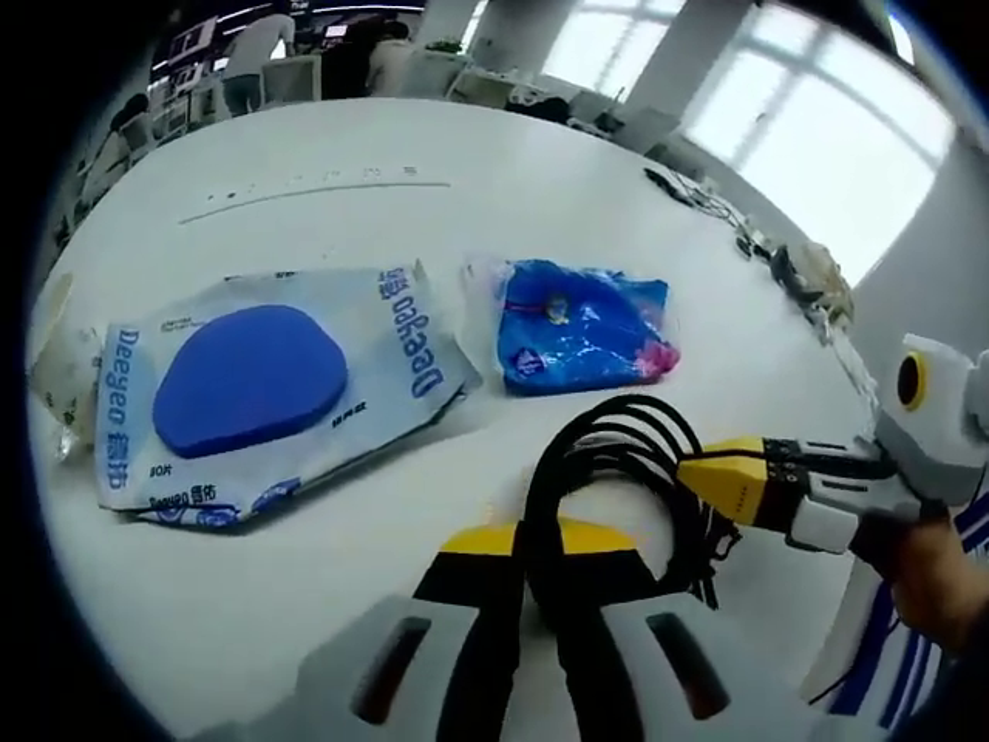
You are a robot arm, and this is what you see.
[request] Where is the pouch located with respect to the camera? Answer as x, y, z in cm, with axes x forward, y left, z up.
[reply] [10.9, 11.5, -0.2]
